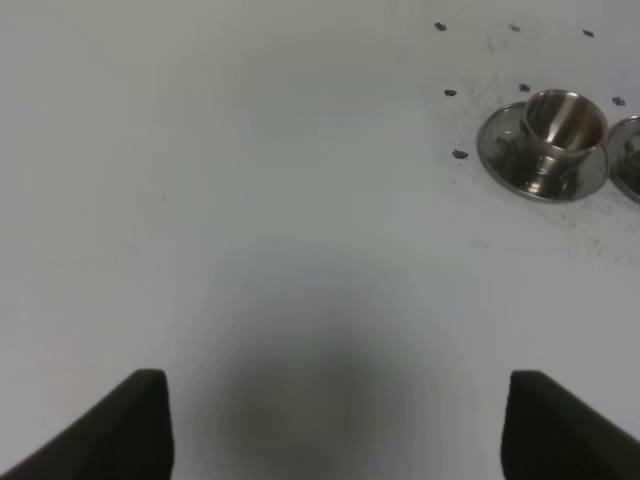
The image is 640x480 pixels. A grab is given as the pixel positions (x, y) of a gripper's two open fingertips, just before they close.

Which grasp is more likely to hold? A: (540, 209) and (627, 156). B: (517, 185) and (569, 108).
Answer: B

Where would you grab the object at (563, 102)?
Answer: [[490, 109], [608, 161]]

